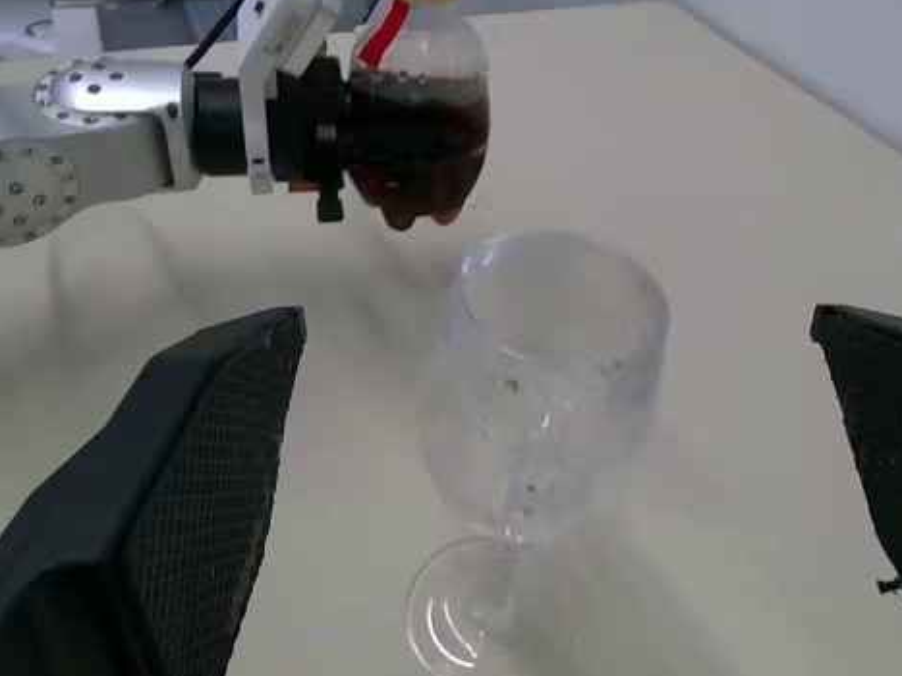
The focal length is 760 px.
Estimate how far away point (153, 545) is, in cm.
6.1
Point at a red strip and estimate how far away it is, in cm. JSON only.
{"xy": [391, 26], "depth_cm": 34.3}
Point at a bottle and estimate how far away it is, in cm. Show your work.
Location: (418, 62)
Opposite edges: (350, 84), (487, 84)
Span in the image = 487 - 350 = 137 px
Physical span ~ 6.6 cm
Distance = focal length * physical span / span in the image = 760 * 6.6 / 137 = 36.6 cm
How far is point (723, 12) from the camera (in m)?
0.869
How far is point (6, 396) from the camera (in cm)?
38.2
